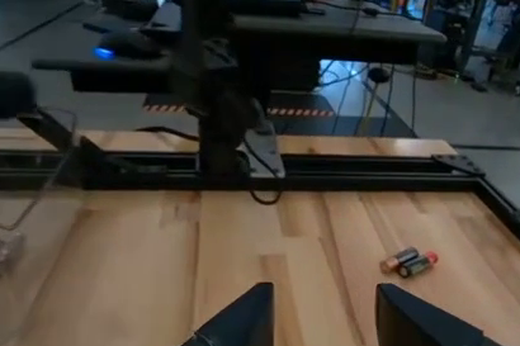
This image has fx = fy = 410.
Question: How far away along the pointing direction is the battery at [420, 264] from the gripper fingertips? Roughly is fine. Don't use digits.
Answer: two hundred ninety-eight millimetres

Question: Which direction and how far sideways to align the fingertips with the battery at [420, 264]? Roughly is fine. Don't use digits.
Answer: right by one hundred thirty-three millimetres

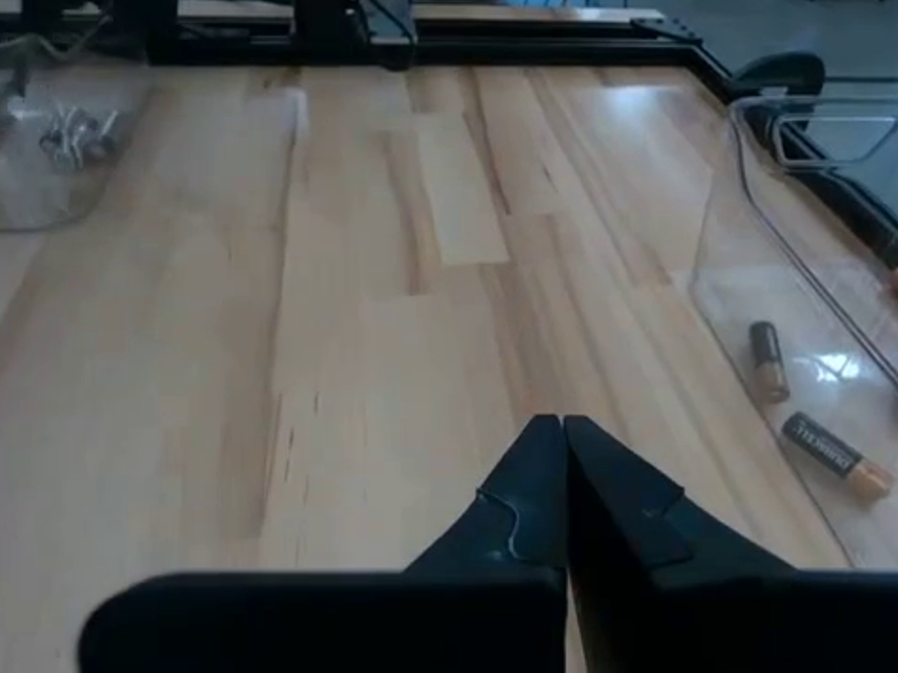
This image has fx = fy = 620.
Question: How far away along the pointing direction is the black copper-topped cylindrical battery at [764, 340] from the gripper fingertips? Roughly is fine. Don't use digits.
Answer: two hundred five millimetres

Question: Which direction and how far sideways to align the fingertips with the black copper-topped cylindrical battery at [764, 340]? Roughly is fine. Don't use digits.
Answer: right by one hundred thirty millimetres

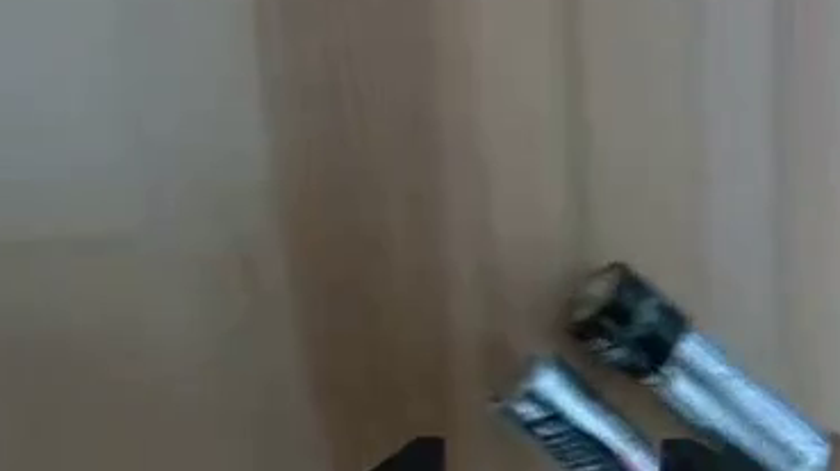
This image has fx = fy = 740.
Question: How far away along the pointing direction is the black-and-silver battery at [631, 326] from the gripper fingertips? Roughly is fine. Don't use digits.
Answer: nine millimetres

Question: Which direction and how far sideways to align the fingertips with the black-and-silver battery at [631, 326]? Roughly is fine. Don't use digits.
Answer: right by thirteen millimetres

